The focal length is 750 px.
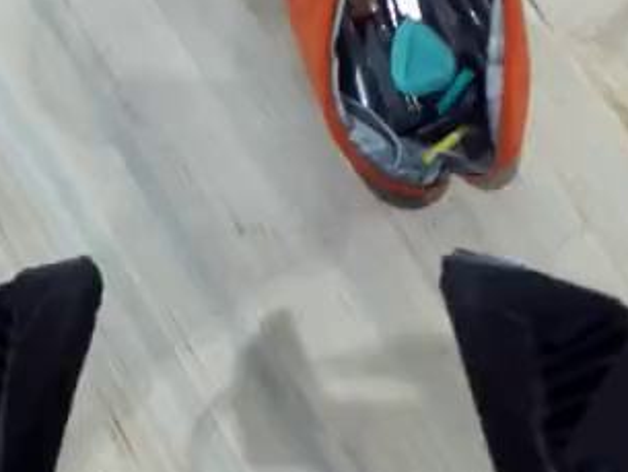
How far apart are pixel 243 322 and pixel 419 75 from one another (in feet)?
0.56

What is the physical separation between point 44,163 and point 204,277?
0.409ft

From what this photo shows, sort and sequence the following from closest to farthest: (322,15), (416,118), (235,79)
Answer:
(322,15) → (416,118) → (235,79)

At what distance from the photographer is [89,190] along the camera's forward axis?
455 mm

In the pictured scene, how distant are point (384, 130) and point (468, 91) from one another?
0.06 m

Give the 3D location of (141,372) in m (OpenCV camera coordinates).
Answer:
(-0.103, 0.081, 0.446)

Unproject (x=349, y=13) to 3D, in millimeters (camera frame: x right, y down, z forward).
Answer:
(18, -119, 403)

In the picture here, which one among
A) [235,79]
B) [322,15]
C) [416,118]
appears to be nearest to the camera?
[322,15]

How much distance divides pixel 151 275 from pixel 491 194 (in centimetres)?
20.3

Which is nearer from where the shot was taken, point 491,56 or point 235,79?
point 491,56

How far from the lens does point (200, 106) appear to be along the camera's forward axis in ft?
1.48

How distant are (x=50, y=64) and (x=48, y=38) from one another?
17 mm

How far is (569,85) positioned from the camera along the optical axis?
0.43 m

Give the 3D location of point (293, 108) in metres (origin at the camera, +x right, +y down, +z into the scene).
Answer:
(-0.013, -0.076, 0.444)

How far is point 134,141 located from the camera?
1.487 ft

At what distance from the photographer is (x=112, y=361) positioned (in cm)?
44.8

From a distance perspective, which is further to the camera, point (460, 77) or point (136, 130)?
point (136, 130)

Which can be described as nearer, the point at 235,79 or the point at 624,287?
the point at 624,287

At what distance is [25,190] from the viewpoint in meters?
0.46

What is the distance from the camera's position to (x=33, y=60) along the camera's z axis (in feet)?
1.52

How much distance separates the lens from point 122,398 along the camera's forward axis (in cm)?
44.6

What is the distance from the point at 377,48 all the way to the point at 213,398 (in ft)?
0.72

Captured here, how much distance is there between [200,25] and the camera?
17.80 inches
